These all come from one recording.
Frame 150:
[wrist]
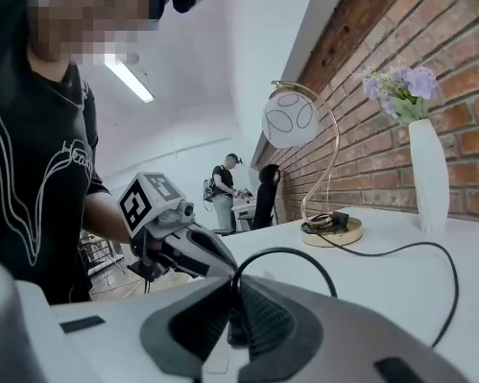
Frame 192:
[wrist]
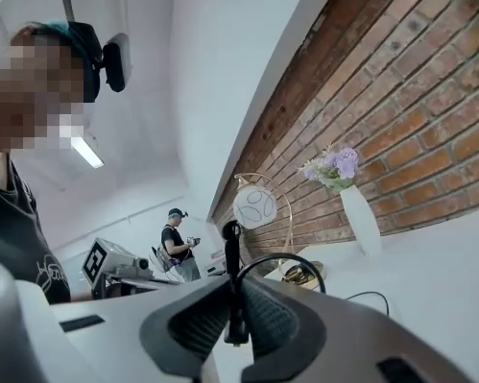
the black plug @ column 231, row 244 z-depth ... 1232 millimetres
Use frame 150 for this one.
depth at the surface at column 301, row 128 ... 269 millimetres
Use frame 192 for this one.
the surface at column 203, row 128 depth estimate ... 1147 millimetres
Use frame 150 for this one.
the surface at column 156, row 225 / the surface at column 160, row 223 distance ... 7 millimetres
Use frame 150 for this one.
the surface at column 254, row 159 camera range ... 2364 millimetres
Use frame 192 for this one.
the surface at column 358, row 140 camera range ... 380 millimetres
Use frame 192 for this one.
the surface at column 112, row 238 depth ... 2249 millimetres
